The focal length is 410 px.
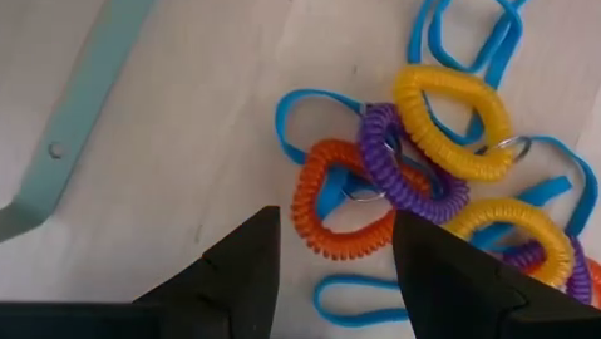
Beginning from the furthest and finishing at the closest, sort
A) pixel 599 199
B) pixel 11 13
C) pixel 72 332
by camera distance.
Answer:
pixel 599 199
pixel 11 13
pixel 72 332

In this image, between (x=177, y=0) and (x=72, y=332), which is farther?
(x=177, y=0)

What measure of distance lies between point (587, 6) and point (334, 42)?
4.75 inches

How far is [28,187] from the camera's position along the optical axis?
0.500ft

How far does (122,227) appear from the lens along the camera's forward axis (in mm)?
160

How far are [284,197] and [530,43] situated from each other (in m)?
0.129

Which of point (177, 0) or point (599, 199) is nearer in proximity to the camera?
point (177, 0)

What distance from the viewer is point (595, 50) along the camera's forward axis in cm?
18.6

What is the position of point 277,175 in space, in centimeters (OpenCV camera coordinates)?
(-0.9, 0.2, 16.8)

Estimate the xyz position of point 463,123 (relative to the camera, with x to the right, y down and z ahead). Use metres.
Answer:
(0.070, -0.020, 0.175)

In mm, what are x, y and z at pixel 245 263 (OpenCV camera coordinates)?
(-10, 17, 73)

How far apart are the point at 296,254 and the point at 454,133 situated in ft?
0.277

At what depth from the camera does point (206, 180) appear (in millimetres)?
163

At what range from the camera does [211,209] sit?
0.165 meters

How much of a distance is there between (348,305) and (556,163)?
115mm

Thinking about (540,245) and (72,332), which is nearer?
(72,332)

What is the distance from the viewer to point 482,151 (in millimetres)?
170

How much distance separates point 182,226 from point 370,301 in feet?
0.287

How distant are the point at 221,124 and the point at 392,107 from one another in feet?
0.225

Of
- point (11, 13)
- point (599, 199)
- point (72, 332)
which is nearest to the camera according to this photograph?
point (72, 332)

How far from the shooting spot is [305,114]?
0.167 metres

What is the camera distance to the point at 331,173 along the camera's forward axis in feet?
0.530

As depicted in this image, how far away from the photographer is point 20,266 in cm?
15.6
